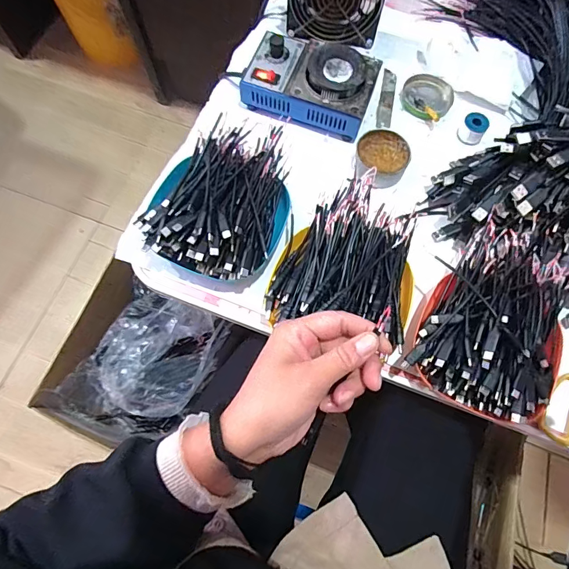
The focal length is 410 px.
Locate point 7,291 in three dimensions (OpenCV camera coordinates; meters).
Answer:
(-0.640, 0.016, 0.970)

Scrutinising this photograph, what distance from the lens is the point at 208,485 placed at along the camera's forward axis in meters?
0.291

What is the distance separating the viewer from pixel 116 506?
28.2 cm

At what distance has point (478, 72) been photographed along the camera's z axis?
1.711 feet

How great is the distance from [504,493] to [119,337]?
0.613 meters

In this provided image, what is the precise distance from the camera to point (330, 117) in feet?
1.599

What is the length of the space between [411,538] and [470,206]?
13.79 inches

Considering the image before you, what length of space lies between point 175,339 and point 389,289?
39.5cm

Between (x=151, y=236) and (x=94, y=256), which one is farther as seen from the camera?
(x=94, y=256)

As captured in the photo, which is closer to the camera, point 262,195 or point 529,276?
point 529,276

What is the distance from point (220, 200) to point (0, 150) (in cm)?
111.7

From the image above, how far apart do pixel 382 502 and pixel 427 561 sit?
2.49 inches

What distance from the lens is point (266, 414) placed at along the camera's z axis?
10.75 inches

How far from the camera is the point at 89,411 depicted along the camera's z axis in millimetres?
733

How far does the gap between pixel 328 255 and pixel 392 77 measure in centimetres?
31.0

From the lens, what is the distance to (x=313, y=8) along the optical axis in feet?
1.738

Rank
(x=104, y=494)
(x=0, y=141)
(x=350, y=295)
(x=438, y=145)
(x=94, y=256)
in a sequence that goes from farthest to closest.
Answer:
(x=0, y=141) → (x=94, y=256) → (x=438, y=145) → (x=350, y=295) → (x=104, y=494)

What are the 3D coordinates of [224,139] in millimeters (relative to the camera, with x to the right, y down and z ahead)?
(-62, -151, 430)

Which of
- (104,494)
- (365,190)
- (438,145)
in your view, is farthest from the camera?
(438,145)

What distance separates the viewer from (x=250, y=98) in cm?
49.9

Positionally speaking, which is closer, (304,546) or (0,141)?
(304,546)

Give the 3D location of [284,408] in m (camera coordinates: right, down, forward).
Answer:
(0.000, 0.084, 0.273)

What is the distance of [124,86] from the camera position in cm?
126.7
